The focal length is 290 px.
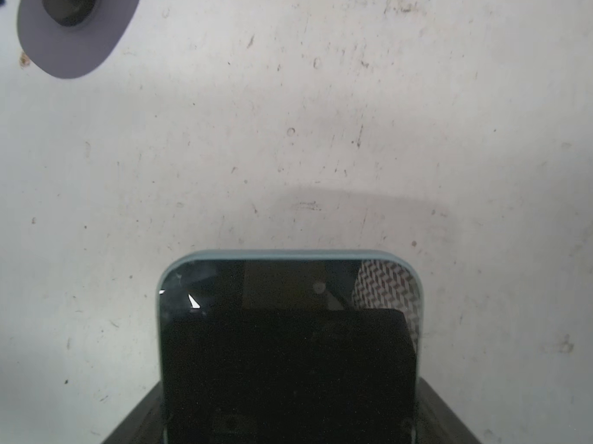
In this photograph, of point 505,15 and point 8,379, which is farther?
point 8,379

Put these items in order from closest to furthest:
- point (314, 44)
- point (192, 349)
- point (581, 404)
point (192, 349) → point (581, 404) → point (314, 44)

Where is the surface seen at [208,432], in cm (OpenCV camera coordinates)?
(-2.3, 5.1, 7.2)

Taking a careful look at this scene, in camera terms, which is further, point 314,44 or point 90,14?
point 90,14

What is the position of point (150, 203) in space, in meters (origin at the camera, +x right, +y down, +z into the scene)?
(-0.072, -0.008, 0.139)

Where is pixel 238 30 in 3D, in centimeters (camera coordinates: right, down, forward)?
(-2.8, -8.6, 14.0)

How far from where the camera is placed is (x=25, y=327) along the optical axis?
0.15 metres

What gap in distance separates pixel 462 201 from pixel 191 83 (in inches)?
5.11

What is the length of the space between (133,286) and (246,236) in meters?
0.06

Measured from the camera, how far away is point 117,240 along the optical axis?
0.14 m

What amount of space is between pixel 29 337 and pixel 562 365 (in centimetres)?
23.5

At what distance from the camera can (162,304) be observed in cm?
7.3

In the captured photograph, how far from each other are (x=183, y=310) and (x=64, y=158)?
0.14 m

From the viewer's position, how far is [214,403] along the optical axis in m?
0.07

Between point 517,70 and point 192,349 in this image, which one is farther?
point 517,70

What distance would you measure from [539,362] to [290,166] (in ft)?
0.36

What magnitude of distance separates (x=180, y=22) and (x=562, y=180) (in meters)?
0.18

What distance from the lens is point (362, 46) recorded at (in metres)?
0.12

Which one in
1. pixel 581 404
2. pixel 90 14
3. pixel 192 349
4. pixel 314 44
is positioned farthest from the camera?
pixel 90 14

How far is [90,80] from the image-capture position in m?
0.16

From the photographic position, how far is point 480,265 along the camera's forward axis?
0.11 metres

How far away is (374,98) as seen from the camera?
0.400 ft

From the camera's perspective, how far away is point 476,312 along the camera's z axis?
0.345 feet
